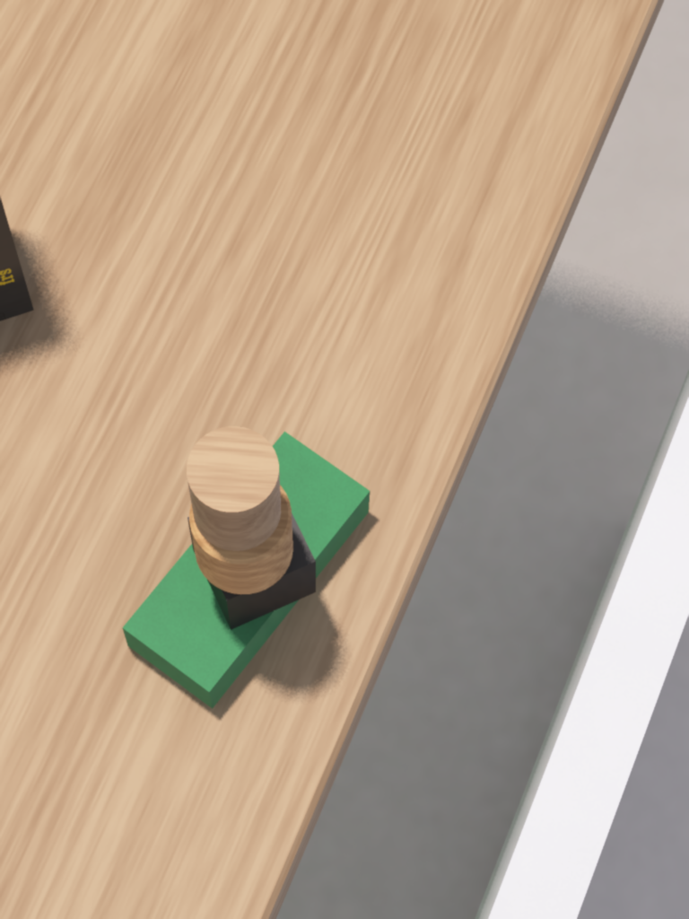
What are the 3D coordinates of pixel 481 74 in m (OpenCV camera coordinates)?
(0.051, -0.144, 0.768)

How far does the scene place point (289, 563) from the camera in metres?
0.638

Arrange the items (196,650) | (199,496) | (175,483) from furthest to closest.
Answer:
(175,483) → (196,650) → (199,496)

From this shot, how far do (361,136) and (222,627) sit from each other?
0.202m

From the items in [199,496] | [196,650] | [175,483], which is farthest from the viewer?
[175,483]

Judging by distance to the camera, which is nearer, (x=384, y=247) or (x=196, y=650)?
(x=196, y=650)

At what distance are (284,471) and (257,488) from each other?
10.3 cm

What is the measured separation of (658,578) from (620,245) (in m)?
1.076

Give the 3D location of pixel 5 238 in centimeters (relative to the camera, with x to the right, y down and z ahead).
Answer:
(-11.2, -7.3, 67.7)

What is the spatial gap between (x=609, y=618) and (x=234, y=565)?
128 millimetres

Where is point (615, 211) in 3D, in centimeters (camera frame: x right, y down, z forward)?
(21.1, -19.3, 159.9)

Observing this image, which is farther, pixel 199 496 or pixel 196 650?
pixel 196 650

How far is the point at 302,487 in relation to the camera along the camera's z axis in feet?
2.242

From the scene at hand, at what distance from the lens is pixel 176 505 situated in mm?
702

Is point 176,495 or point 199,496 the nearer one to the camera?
point 199,496

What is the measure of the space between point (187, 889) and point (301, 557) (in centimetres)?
11.3

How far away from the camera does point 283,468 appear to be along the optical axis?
68.6 centimetres

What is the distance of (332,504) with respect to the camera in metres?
0.681

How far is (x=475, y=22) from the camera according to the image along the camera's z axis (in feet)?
2.548

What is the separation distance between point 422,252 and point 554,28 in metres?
0.109

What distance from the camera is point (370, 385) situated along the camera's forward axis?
72.0cm

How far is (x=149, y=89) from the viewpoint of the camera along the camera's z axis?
0.764 m

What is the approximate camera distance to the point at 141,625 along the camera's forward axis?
2.181ft
